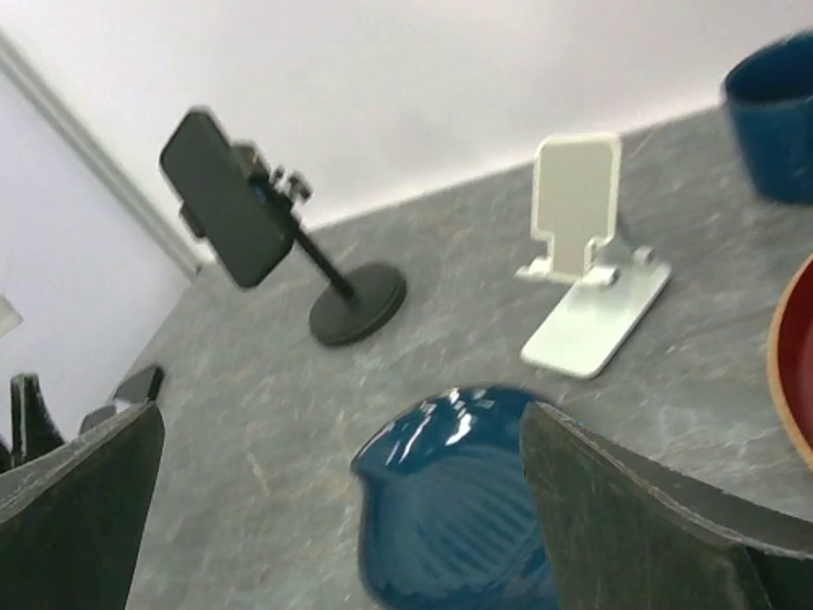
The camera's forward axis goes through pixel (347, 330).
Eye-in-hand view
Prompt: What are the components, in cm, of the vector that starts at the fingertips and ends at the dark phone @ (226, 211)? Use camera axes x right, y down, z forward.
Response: [-10.0, -12.1, 38.6]

